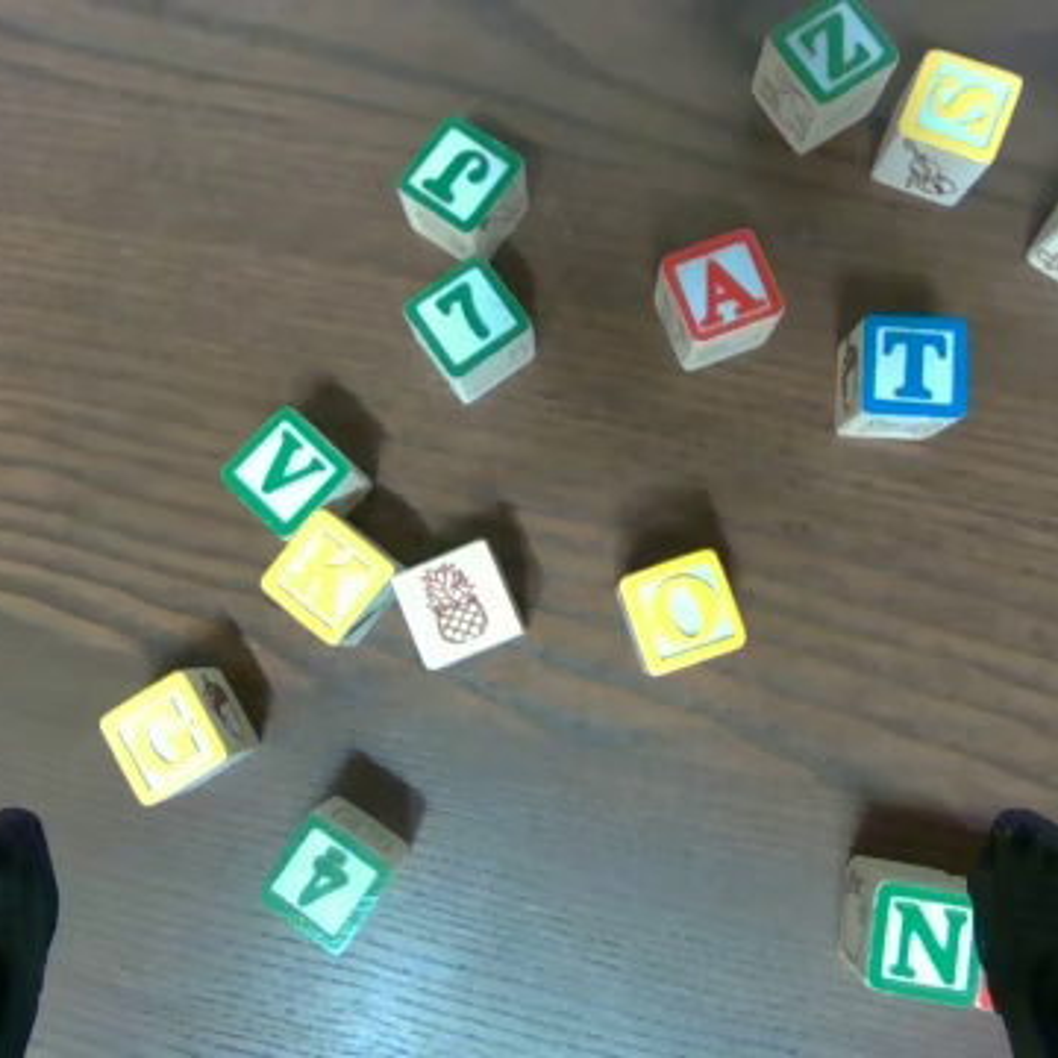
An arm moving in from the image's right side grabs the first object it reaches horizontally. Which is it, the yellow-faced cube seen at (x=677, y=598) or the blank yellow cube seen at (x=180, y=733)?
the yellow-faced cube

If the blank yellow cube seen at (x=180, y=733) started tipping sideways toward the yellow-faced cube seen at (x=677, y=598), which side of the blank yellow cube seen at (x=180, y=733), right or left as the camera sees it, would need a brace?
right

